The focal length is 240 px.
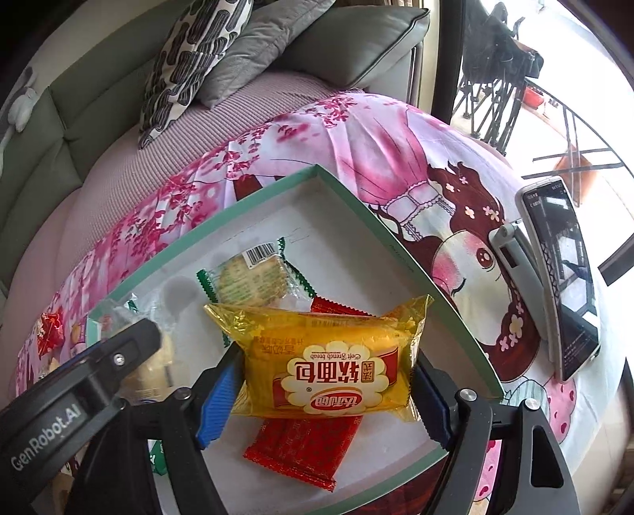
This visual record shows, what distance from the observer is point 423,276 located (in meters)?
0.14

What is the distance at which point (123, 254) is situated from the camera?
23.3cm

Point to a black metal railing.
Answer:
(499, 111)

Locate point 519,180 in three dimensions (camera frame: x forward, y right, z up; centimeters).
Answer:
(20.6, 24.3, 12.1)

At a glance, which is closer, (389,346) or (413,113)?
(389,346)

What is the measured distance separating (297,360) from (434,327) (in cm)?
10.4

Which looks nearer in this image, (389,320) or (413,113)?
(389,320)

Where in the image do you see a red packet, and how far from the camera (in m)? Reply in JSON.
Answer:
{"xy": [305, 445], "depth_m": 0.120}

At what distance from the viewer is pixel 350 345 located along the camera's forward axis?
0.09 metres

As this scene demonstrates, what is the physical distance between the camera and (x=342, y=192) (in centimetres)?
19.1

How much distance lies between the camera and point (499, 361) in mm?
135

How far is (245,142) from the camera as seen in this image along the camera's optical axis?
11.13 inches

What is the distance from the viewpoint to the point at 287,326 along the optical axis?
0.10 m

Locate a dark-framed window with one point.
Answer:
[447,59]

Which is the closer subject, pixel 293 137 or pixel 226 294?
pixel 226 294

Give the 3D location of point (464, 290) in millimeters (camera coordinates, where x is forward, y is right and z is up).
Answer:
(162, 108, -8)

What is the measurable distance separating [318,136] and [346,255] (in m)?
0.18

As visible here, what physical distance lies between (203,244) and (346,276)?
0.13 m

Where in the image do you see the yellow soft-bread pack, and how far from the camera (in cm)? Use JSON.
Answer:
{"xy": [325, 356], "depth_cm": 8.9}

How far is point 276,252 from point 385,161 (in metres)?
0.16

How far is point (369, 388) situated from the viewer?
0.289ft
